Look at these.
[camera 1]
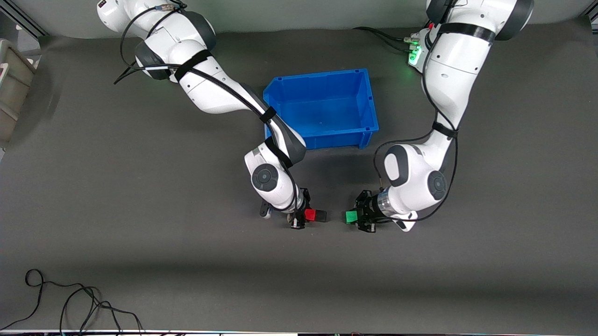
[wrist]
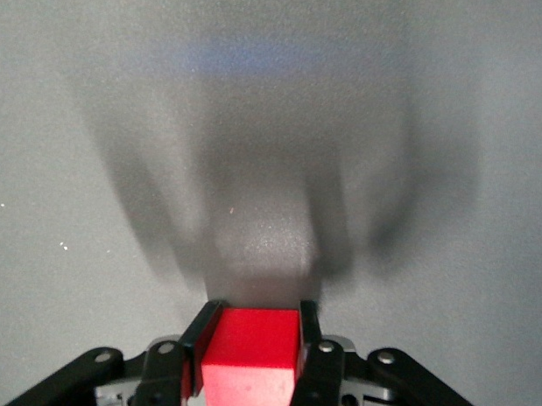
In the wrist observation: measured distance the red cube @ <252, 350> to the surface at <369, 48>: 11.3 centimetres
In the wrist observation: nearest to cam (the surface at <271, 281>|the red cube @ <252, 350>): the red cube @ <252, 350>
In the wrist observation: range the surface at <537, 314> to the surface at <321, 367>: 11.2 centimetres
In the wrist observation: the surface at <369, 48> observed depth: 11.0 centimetres
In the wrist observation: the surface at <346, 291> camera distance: 14.8 centimetres
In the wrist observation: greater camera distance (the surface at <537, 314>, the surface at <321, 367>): the surface at <537, 314>
